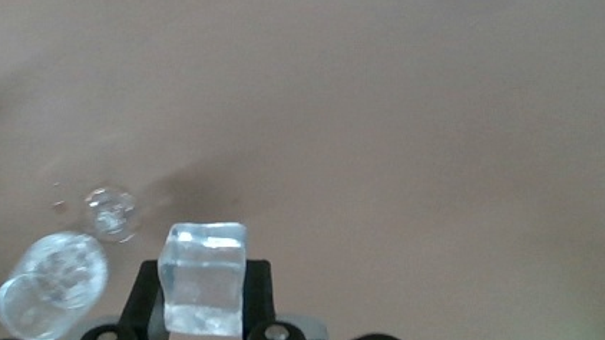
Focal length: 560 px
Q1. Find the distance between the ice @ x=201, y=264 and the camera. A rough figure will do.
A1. The ice @ x=201, y=264 sits 15 centimetres from the camera.

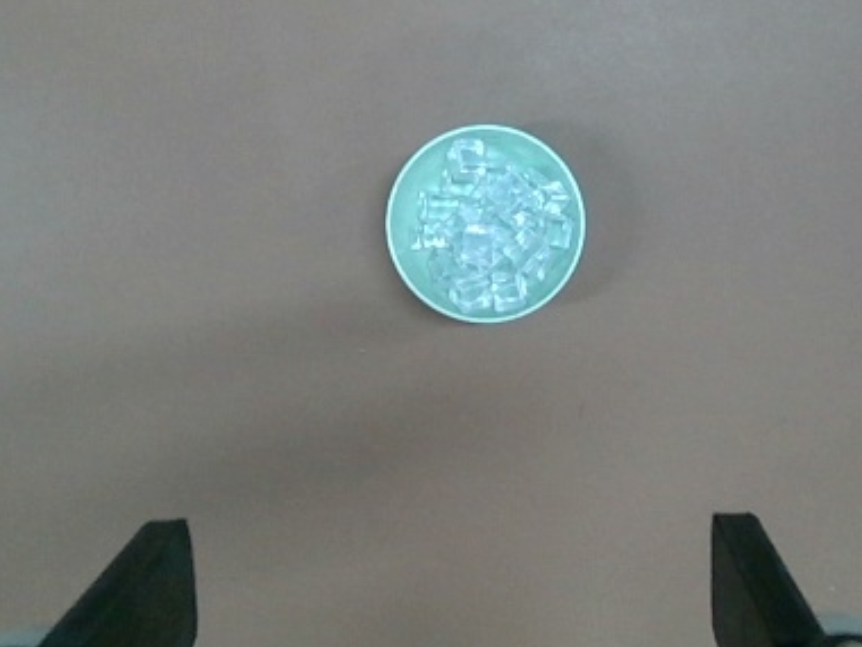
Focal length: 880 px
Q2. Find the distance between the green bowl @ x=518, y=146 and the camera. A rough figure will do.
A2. The green bowl @ x=518, y=146 sits 60 centimetres from the camera.

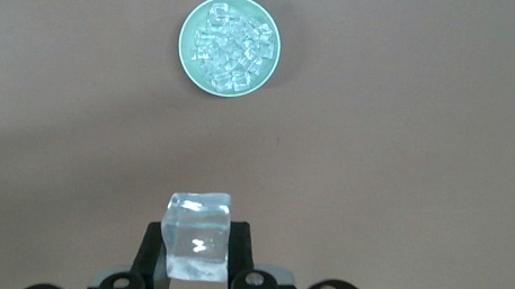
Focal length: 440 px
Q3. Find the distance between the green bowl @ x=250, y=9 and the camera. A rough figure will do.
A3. The green bowl @ x=250, y=9 sits 58 centimetres from the camera.

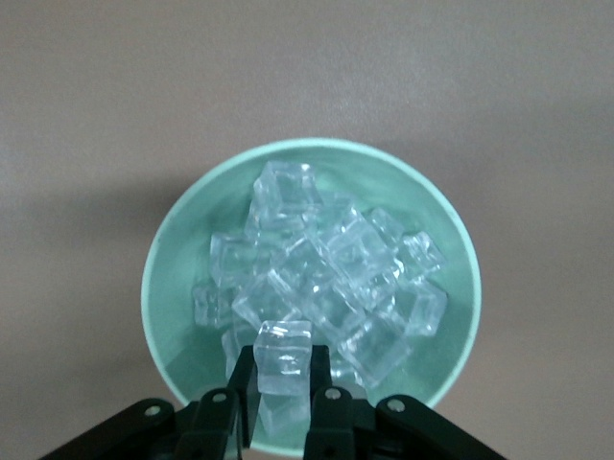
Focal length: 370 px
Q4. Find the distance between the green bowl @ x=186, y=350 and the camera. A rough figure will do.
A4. The green bowl @ x=186, y=350 sits 16 centimetres from the camera.

